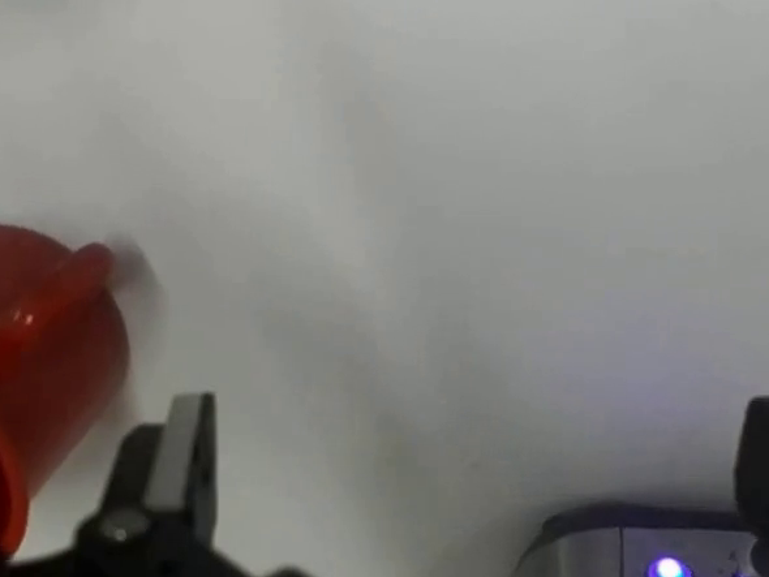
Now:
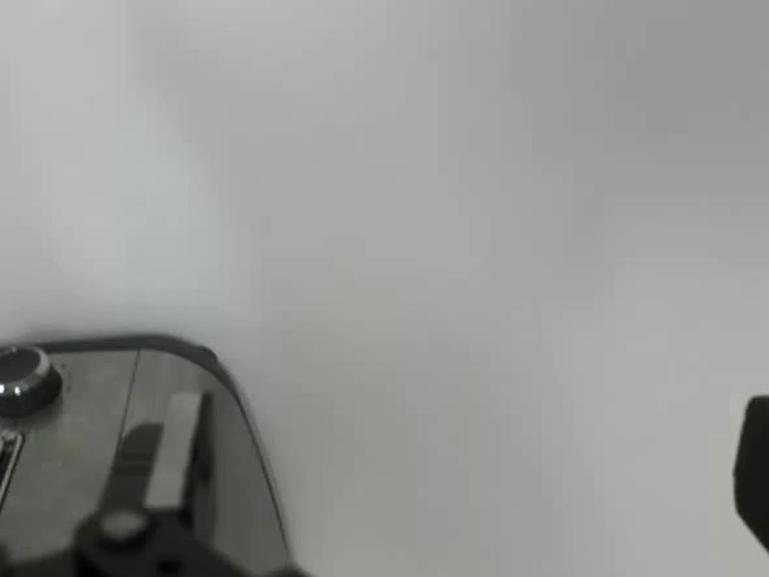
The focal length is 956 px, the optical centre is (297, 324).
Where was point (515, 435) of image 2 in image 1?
out of view
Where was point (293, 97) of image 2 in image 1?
out of view
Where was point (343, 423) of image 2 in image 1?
out of view
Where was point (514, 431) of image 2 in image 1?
out of view
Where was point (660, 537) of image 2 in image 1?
out of view
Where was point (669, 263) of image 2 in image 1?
out of view
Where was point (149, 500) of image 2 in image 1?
on the gripper
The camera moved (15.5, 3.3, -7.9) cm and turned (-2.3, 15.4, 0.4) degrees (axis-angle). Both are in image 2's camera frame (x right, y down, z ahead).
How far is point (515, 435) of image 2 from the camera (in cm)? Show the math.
In image 1: out of view, so can't triangulate
Depth ≈ 39.7 cm
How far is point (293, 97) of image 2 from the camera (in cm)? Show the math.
In image 1: out of view, so can't triangulate
Depth ≈ 33.0 cm
